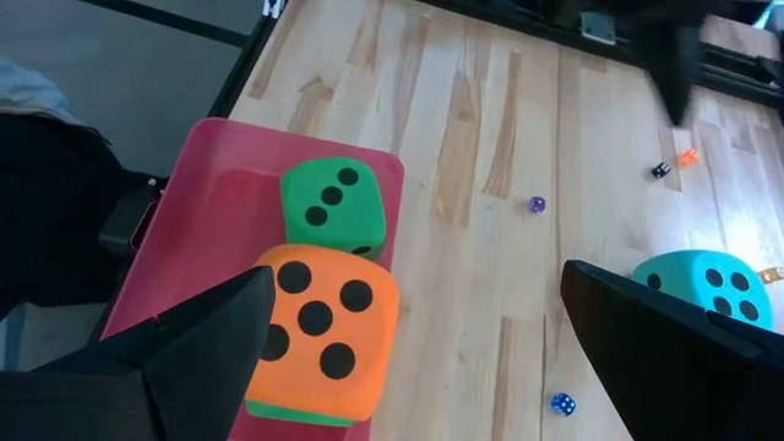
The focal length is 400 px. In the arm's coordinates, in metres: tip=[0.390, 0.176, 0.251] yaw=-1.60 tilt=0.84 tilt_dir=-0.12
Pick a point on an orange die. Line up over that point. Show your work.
Orange die: pixel (320, 374)
Spot straight below the gripper: (389, 348)
Error right in the image ~ -0.033 m
Error up in the image ~ -0.012 m
Image right, in the arm's axes = (cos(yaw), sin(yaw)) = (cos(-1.60), sin(-1.60)) = (-0.029, -1.000)
Image up, in the arm's axes = (-sin(yaw), cos(yaw)) = (1.000, -0.029)
Move = error right * image right + error up * image up = -0.033 * (-0.029, -1.000) + (-0.012) * (1.000, -0.029) = (-0.011, 0.033) m
Goal = tip + move = (0.390, 0.176) + (-0.011, 0.033) = (0.379, 0.209) m
Length of the move = sqrt((-0.011)**2 + 0.033**2) = 0.035 m
Already lined up (within 0.02 m)? 0.035 >= 0.02, so no
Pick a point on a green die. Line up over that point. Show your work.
Green die: pixel (333, 203)
Spot straight below the gripper: (389, 348)
Error right in the image ~ -0.036 m
Error up in the image ~ 0.119 m
Image right, in the arm's axes = (cos(yaw), sin(yaw)) = (cos(-1.60), sin(-1.60)) = (-0.029, -1.000)
Image up, in the arm's axes = (-sin(yaw), cos(yaw)) = (1.000, -0.029)
Move = error right * image right + error up * image up = -0.036 * (-0.029, -1.000) + 0.119 * (1.000, -0.029) = (0.120, 0.033) m
Goal = tip + move = (0.390, 0.176) + (0.120, 0.033) = (0.510, 0.209) m
Length of the move = sqrt(0.120**2 + 0.033**2) = 0.124 m
Already lined up (within 0.02 m)? 0.124 >= 0.02, so no
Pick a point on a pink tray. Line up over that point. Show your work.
Pink tray: pixel (216, 226)
Spot straight below the gripper: (389, 348)
Error right in the image ~ -0.147 m
Error up in the image ~ 0.130 m
Image right, in the arm's axes = (cos(yaw), sin(yaw)) = (cos(-1.60), sin(-1.60)) = (-0.029, -1.000)
Image up, in the arm's axes = (-sin(yaw), cos(yaw)) = (1.000, -0.029)
Move = error right * image right + error up * image up = -0.147 * (-0.029, -1.000) + 0.130 * (1.000, -0.029) = (0.134, 0.143) m
Goal = tip + move = (0.390, 0.176) + (0.134, 0.143) = (0.524, 0.319) m
Length of the move = sqrt(0.134**2 + 0.143**2) = 0.196 m
Already lined up (within 0.02 m)? 0.196 >= 0.02, so no
